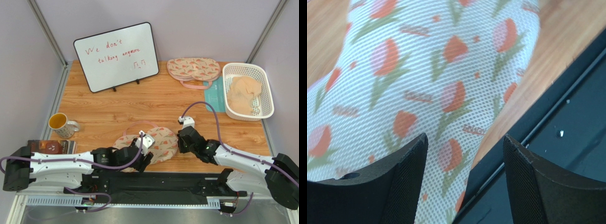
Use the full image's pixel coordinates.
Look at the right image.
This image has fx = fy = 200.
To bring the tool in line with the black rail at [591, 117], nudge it right.
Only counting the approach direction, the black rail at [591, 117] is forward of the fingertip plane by 6.8 cm.
